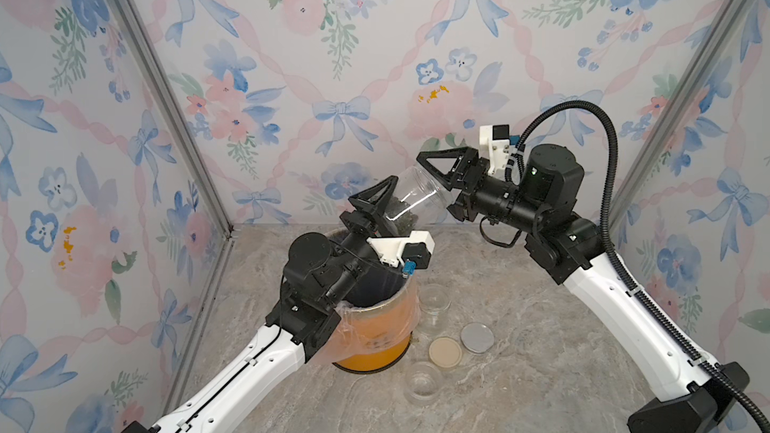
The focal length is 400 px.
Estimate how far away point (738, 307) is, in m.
0.790
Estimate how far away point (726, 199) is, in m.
0.828
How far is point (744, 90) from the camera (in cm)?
79.3
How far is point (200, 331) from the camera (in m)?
1.030
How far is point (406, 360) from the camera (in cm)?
95.4
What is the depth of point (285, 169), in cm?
111.0
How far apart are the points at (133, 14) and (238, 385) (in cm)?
79.6
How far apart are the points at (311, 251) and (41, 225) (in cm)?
43.3
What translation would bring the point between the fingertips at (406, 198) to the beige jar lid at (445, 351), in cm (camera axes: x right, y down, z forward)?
10.4, 31.2, 32.2
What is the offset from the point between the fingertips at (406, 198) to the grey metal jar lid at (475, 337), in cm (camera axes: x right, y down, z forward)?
18.2, 28.5, 35.6
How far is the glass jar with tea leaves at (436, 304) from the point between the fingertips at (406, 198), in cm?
36.1
